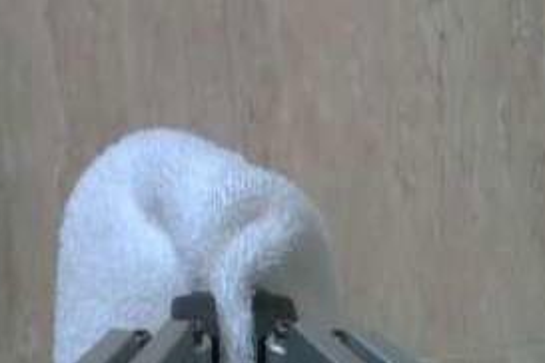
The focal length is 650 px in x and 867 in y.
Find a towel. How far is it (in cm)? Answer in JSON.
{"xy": [184, 240], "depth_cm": 20.8}
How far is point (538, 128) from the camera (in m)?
0.354
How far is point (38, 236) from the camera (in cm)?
39.1
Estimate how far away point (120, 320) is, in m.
0.214
